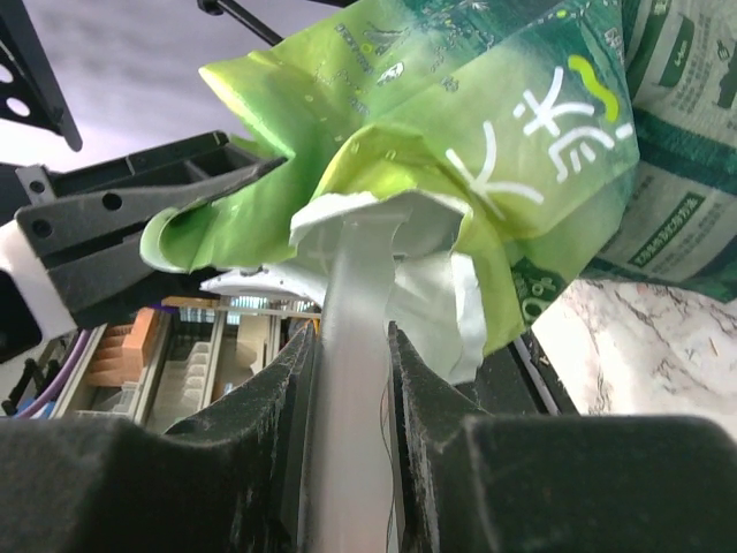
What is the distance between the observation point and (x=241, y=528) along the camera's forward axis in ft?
0.207

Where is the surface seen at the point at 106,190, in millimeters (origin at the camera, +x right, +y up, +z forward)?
(-122, 40, 206)

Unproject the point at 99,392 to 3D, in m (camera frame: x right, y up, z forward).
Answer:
(-1.424, -0.593, 2.344)

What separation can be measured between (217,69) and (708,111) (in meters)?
0.193

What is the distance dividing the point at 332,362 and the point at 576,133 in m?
0.104

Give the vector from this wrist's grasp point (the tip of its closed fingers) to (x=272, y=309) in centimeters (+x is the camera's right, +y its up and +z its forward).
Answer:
(-60.3, -16.7, 263.2)

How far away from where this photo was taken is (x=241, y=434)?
6.4 centimetres

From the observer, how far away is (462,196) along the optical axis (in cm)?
14.2

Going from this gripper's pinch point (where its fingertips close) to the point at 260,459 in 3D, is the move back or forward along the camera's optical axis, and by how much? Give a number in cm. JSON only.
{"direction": "back", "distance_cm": 8.1}

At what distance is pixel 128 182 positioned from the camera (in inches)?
8.24

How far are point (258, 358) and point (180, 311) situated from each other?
630mm

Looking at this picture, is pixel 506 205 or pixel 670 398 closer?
pixel 506 205

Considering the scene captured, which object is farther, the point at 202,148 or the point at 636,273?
the point at 202,148

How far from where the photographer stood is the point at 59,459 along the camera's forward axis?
32 mm

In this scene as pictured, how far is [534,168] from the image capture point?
0.144 meters

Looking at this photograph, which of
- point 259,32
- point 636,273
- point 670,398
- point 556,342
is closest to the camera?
point 636,273

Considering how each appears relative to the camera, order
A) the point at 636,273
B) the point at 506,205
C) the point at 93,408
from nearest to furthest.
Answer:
1. the point at 506,205
2. the point at 636,273
3. the point at 93,408

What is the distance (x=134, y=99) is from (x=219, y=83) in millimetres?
542

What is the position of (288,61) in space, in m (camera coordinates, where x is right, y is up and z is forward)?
(-0.040, 0.105, 0.217)

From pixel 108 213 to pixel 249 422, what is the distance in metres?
0.160

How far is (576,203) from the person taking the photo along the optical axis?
14.7 centimetres

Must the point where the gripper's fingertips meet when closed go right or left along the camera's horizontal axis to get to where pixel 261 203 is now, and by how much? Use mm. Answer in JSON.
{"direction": "left", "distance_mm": 33}

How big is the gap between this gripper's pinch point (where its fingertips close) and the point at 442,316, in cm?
3.2

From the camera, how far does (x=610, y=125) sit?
142 mm

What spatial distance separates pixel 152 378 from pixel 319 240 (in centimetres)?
251.1

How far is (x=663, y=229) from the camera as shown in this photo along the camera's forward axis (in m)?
0.172

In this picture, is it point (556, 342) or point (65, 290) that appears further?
point (556, 342)
